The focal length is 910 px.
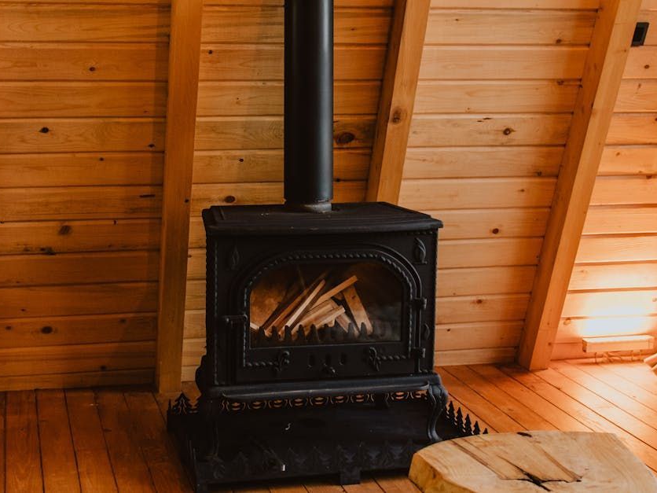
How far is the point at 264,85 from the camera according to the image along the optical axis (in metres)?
3.14

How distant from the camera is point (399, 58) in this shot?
3.08 meters

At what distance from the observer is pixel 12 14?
2808 mm

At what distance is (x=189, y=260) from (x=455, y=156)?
1081 millimetres

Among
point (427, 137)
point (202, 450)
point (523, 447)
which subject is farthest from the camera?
point (427, 137)

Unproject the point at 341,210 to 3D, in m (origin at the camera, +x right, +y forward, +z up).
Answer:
(0.04, 3.01, 0.12)

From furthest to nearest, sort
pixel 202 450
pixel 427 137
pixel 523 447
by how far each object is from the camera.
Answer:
pixel 427 137 > pixel 202 450 > pixel 523 447

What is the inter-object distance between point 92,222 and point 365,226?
106 cm

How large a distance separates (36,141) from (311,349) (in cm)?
117

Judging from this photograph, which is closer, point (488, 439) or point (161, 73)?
point (488, 439)

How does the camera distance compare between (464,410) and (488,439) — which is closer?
(488,439)

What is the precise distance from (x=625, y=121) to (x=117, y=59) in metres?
1.98

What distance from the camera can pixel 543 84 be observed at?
3419mm

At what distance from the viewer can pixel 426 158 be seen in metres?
3.45

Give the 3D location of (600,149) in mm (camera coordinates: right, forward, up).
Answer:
(1028, 3477, 369)

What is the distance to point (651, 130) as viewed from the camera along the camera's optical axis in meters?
3.66

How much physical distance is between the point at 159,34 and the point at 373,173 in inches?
36.5

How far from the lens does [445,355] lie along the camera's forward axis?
13.0 feet

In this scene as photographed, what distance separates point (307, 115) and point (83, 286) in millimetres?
1115

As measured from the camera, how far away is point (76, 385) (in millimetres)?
3524

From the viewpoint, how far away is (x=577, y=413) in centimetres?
352

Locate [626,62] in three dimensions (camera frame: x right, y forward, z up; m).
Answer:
(1.11, 3.42, 0.68)

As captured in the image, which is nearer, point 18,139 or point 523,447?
point 523,447
